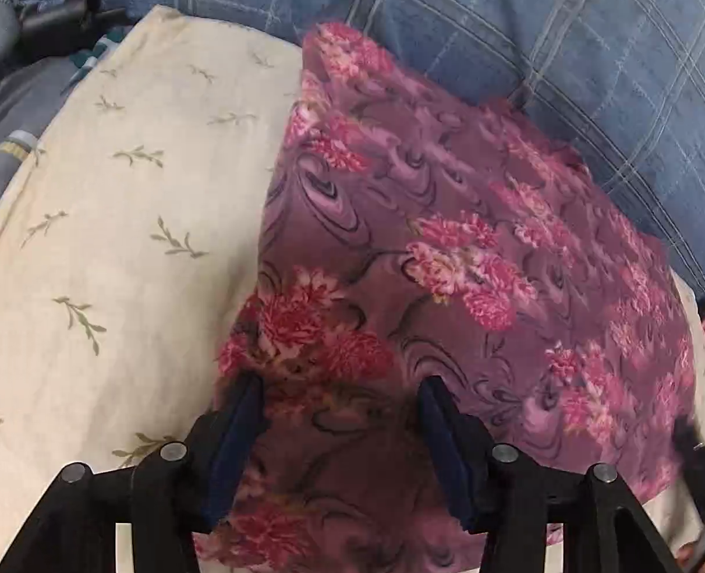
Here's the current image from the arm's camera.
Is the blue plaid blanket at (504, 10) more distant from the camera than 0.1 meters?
yes
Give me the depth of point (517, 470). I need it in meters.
0.069 meters
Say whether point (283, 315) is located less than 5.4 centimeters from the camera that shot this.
no
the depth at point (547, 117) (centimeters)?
23.8 centimeters
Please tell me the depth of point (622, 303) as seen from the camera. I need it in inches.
8.7 inches
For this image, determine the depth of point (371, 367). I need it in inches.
4.6 inches
